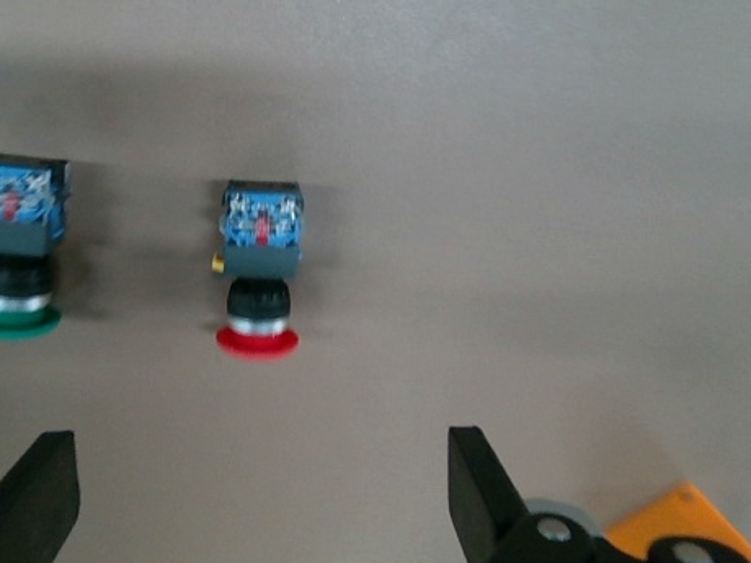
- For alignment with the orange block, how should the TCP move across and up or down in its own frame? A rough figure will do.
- Shift 22 cm to the right and 12 cm down.
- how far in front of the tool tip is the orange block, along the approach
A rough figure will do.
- 16 cm forward.
